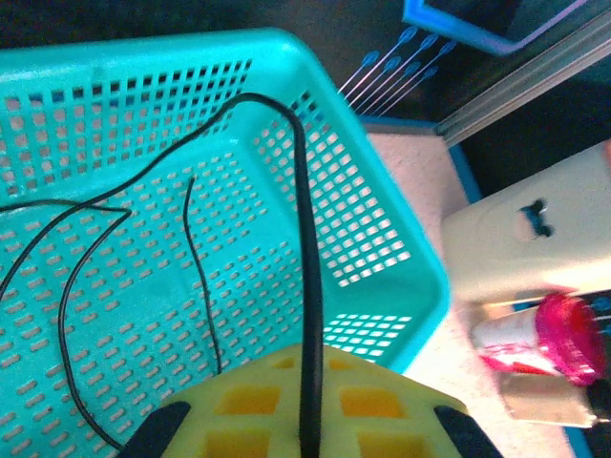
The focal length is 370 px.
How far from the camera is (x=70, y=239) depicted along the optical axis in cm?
25.5

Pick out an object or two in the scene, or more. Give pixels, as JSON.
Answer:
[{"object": "black cable", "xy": [311, 286]}]

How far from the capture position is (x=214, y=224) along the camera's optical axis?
31.7 cm

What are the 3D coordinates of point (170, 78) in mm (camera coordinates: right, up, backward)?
(-89, 99, -244)

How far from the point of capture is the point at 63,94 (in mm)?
203

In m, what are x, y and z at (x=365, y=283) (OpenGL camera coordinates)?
(0.055, -0.051, -0.340)

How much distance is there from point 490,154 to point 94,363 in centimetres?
60.6

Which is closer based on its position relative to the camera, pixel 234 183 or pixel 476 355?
pixel 234 183

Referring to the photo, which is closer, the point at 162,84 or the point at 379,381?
the point at 379,381

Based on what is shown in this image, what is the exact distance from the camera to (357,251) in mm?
340

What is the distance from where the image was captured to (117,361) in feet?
0.807

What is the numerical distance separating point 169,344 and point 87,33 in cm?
22.7

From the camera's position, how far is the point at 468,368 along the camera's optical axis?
0.441 meters

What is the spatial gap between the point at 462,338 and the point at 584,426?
5.68 inches

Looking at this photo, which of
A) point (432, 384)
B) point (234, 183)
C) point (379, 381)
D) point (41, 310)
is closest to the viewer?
point (379, 381)

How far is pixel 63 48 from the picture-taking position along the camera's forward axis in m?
0.191

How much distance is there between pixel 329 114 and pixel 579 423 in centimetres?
42.0

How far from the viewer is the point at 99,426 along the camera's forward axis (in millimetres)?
227
